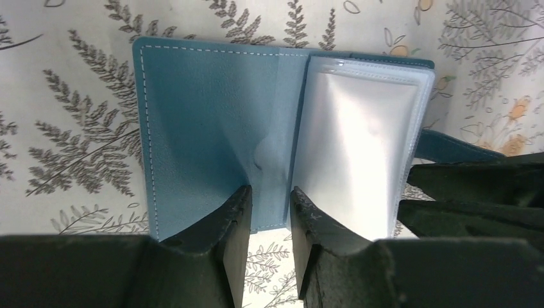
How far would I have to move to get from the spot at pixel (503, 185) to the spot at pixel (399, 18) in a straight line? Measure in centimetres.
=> 10.8 cm
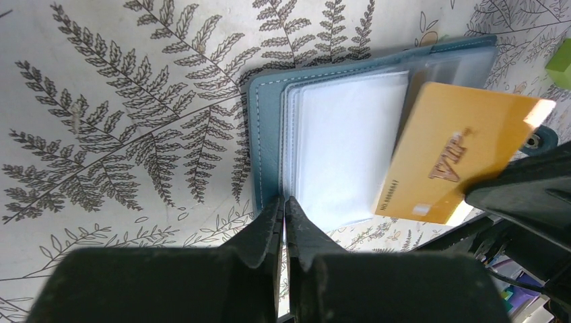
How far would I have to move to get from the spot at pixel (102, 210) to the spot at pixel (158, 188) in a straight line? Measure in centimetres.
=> 2.1 cm
